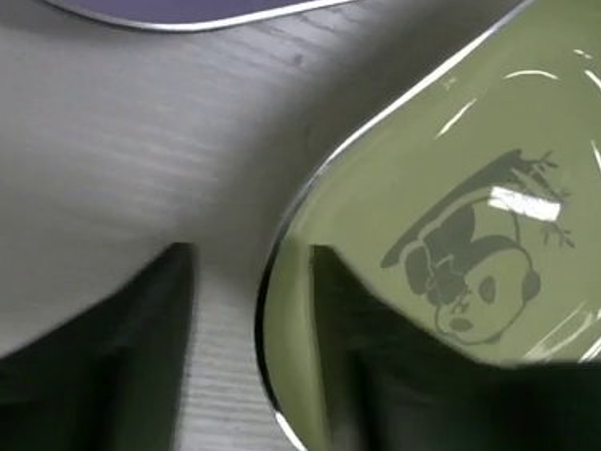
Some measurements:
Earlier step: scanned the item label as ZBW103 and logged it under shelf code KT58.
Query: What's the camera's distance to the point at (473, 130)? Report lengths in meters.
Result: It's about 0.162 meters away.
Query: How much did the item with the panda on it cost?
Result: I can't tell its price from the photo.
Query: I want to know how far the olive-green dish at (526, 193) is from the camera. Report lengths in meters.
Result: Roughly 0.173 meters.
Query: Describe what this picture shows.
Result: A close-up shows a shiny yellow-green dish with a panda design on a grey surface, with the edge of a purple item at the top and dark, blurry gripper fingers at the bottom.
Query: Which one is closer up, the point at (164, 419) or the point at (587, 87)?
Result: It looks like the point at (164, 419) is nearer.
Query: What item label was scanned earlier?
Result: The scanned item label was ZBW103.
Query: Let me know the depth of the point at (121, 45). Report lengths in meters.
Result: Close to 0.131 meters.
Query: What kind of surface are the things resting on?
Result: A grey, wood-grained surface
